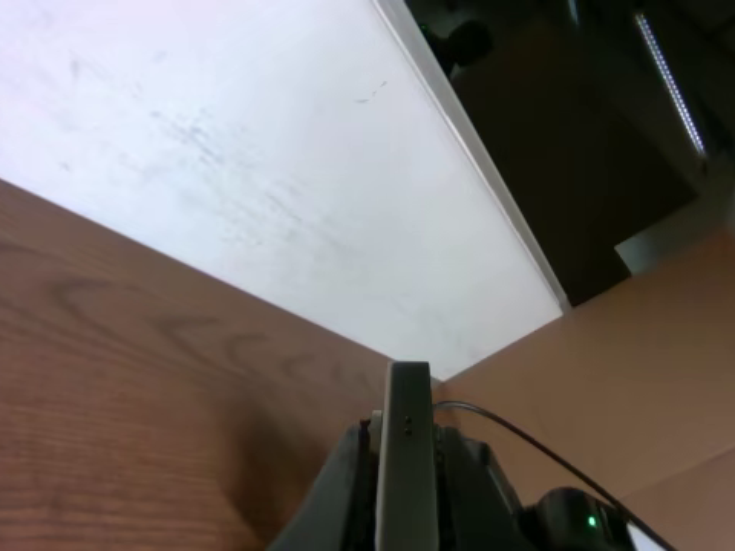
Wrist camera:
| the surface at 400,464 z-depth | 7.7cm |
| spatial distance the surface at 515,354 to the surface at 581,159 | 52.8cm |
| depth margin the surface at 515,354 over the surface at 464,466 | 111.3cm |
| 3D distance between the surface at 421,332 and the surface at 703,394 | 58.1cm |
